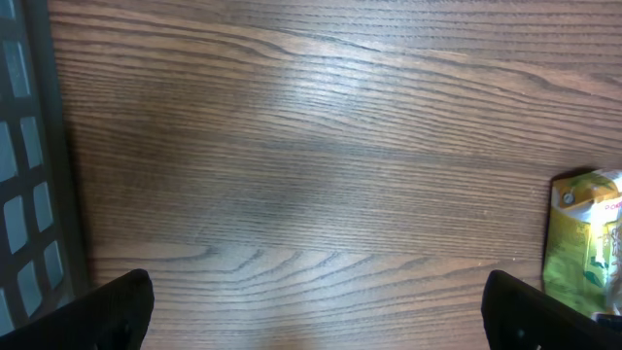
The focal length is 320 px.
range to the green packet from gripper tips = 27.4cm
